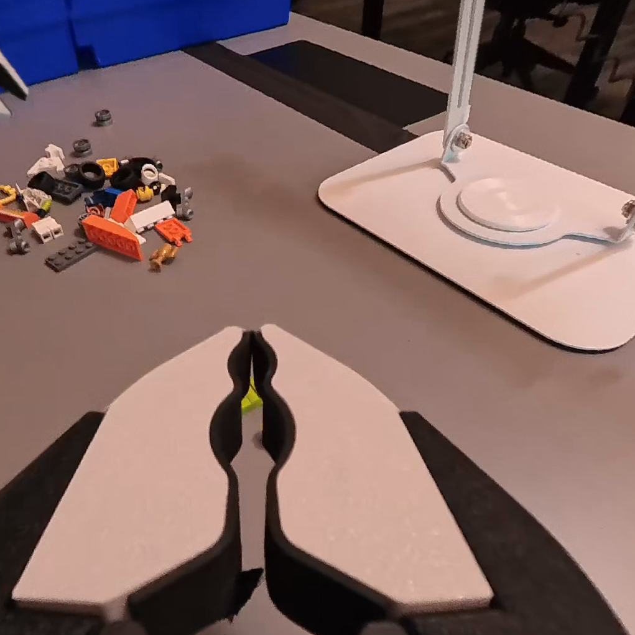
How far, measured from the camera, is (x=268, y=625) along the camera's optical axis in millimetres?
170

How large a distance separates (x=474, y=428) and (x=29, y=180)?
15.09 inches

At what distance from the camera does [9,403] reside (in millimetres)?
233

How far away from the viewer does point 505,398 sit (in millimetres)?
255

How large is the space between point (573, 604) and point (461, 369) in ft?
0.680

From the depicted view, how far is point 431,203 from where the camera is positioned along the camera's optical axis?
0.379 metres

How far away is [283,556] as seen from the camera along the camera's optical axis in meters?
0.067

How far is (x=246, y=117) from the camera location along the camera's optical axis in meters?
0.490

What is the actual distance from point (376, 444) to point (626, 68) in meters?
3.177

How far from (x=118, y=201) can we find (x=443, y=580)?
1.188 feet

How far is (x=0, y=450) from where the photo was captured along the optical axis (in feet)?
0.700

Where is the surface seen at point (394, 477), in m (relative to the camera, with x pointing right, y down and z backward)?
(0.012, 0.027, -0.082)

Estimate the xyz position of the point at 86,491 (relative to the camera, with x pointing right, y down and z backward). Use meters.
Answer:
(-0.036, 0.028, -0.072)

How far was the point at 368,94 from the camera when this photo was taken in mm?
534

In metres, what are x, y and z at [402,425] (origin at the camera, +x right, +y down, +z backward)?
(0.015, 0.021, -0.094)

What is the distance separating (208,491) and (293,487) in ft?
0.044

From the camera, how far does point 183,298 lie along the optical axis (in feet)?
0.977
